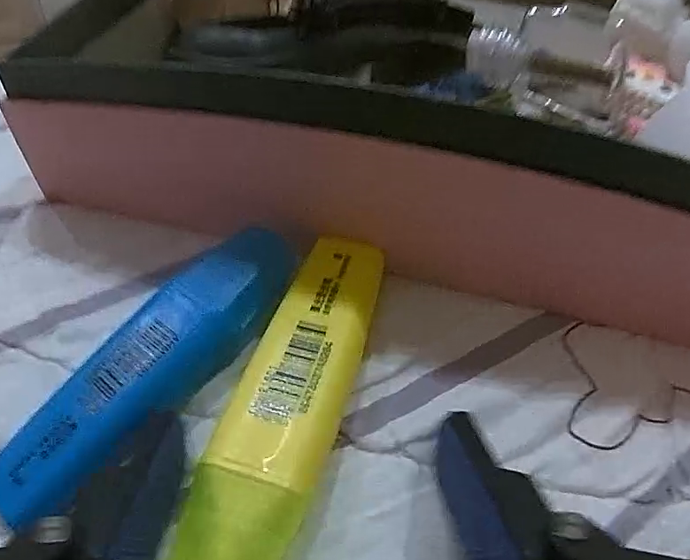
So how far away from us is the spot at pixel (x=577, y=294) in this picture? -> 0.132 meters
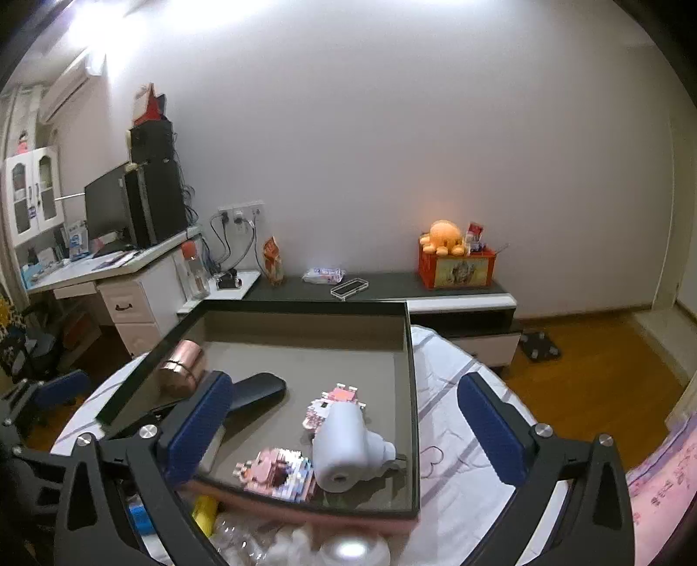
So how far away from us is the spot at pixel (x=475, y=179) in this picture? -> 1.068 meters
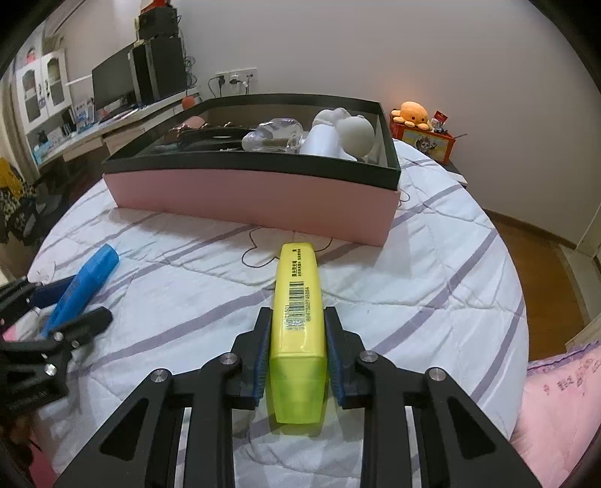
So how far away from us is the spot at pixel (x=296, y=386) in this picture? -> 0.084 meters
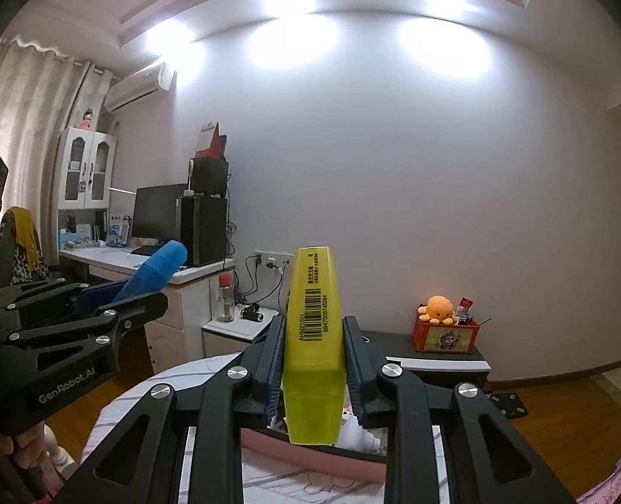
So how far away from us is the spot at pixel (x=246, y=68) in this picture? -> 1.388 meters
